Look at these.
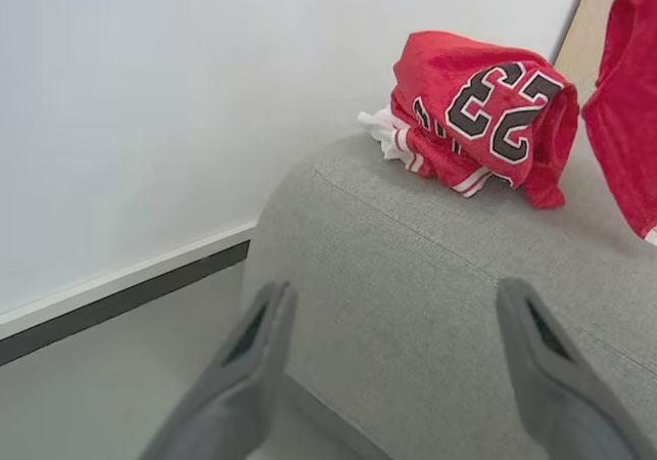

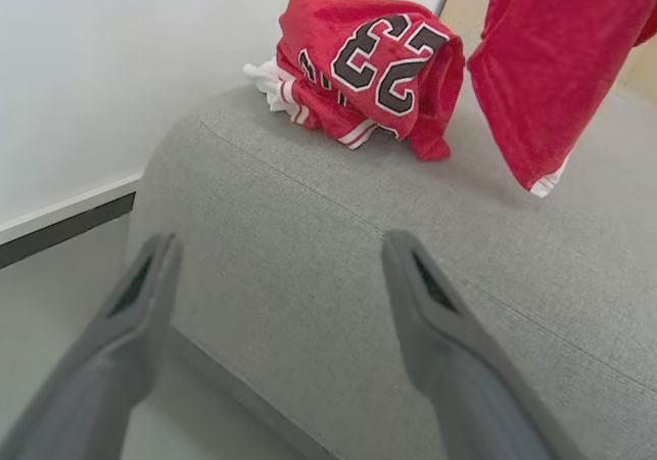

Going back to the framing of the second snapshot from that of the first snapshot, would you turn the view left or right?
right
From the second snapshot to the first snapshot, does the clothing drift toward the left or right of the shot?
right
